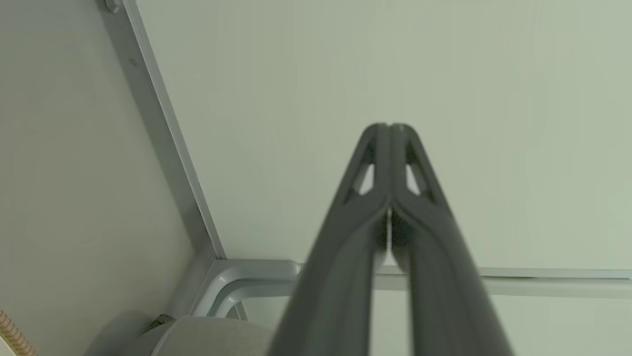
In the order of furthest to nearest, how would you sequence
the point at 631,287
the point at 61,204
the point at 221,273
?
1. the point at 221,273
2. the point at 631,287
3. the point at 61,204

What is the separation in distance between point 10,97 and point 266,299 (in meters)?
0.61

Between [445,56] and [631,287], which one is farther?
[631,287]

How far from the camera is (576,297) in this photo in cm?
83.2

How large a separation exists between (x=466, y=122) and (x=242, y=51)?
1.179 feet

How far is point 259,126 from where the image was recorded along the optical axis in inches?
29.35

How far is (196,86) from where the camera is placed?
0.72m

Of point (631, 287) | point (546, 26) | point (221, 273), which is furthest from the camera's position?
point (221, 273)

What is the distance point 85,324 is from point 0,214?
22.4 cm

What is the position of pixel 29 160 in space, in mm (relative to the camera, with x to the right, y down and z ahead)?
(-360, -24, 603)

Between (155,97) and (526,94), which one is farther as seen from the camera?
(155,97)

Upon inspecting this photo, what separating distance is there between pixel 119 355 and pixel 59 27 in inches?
20.37

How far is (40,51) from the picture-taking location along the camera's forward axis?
602mm

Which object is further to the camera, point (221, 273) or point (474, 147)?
point (221, 273)

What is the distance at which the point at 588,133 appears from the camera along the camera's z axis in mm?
612

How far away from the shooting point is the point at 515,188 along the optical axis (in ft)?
2.33

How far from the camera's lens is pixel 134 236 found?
0.81 metres

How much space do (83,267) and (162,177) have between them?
22.7 centimetres

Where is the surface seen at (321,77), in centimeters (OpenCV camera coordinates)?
(0.9, -15.2, 66.5)

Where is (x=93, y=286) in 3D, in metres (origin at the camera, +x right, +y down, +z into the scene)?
(-0.326, 0.157, 0.723)

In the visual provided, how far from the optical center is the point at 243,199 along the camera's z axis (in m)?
0.85

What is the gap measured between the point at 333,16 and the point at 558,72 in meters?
0.33

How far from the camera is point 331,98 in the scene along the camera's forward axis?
0.68 m
